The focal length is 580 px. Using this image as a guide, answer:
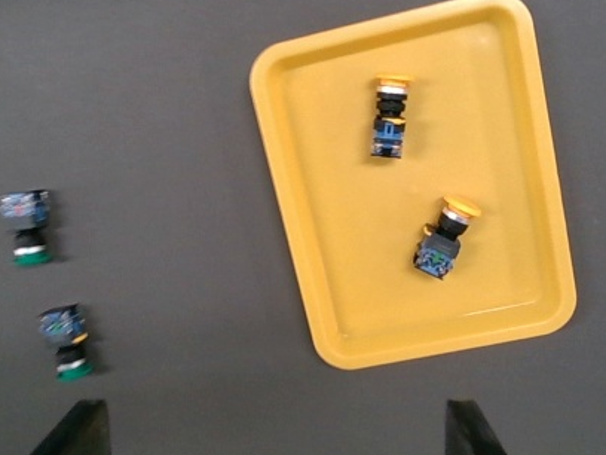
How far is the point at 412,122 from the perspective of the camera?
0.57 m

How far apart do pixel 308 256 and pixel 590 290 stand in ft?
0.96

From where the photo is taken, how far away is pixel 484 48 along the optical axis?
548 millimetres

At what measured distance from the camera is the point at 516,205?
0.58 meters

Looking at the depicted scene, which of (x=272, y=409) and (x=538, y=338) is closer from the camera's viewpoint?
(x=538, y=338)

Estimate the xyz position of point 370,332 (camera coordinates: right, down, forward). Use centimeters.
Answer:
(7.2, 11.2, 61.7)

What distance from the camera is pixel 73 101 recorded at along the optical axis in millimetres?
599

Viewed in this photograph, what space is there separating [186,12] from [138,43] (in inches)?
2.30

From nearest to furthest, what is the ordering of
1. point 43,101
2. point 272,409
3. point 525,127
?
point 525,127
point 43,101
point 272,409

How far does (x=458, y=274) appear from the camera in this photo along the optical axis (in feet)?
1.96

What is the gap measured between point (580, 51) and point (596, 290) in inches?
9.45

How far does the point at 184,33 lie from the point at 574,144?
1.317ft

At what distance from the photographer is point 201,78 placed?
0.58 m

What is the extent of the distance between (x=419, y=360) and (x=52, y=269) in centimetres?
41.6

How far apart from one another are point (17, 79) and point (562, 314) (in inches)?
24.03

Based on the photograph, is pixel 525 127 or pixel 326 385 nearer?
pixel 525 127

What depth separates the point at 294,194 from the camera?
57.6cm

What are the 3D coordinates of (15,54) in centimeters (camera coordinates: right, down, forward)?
(-30.0, -18.1, 59.4)

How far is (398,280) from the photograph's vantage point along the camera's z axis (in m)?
0.60

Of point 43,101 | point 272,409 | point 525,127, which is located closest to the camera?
point 525,127

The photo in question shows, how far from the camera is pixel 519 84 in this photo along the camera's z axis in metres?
0.54

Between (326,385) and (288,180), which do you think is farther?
(326,385)

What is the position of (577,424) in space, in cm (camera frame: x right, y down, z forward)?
(29.6, 21.2, 61.9)
